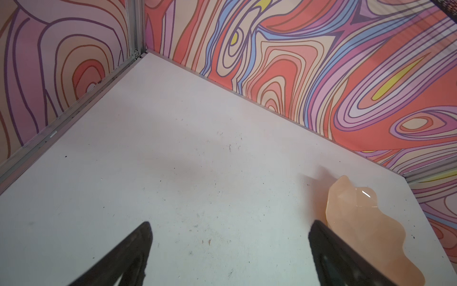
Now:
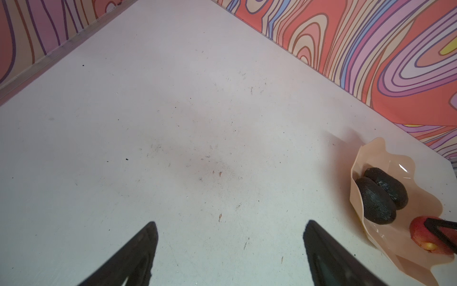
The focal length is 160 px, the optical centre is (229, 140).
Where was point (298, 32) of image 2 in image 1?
[263, 88]
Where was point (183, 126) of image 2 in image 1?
[170, 198]
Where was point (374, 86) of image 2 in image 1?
[332, 124]
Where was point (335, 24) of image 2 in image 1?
[292, 82]
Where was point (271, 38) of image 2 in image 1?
[241, 94]
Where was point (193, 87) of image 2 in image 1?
[176, 155]
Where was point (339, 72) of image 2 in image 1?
[302, 115]
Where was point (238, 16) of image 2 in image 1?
[211, 79]
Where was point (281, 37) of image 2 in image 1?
[250, 93]
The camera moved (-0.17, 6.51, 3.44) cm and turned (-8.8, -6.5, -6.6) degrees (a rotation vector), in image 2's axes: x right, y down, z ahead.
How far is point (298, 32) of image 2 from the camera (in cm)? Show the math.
Same point in image 1: (263, 88)
Lens distortion: small, but non-square pixels can throw off triangulation
Depth ≈ 46.7 cm
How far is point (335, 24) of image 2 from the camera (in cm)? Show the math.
Same point in image 1: (292, 82)
Lens distortion: small, but non-square pixels can throw off triangulation
Depth ≈ 42.8 cm
